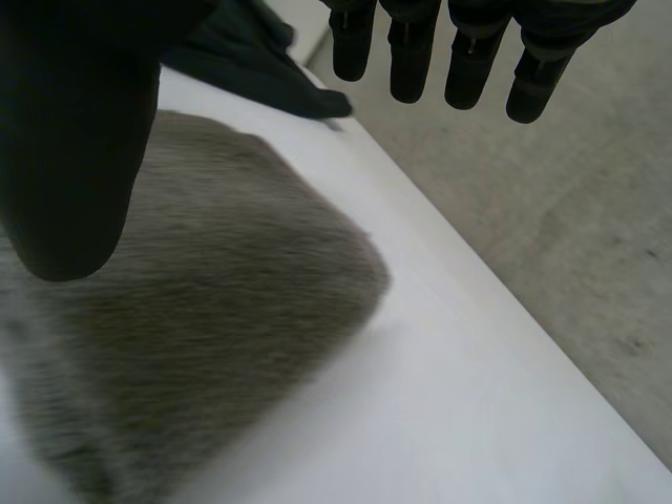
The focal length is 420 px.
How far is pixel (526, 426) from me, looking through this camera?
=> around 0.350 m
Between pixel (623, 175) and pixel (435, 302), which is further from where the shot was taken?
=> pixel (623, 175)
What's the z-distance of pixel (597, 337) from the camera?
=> around 0.557 m
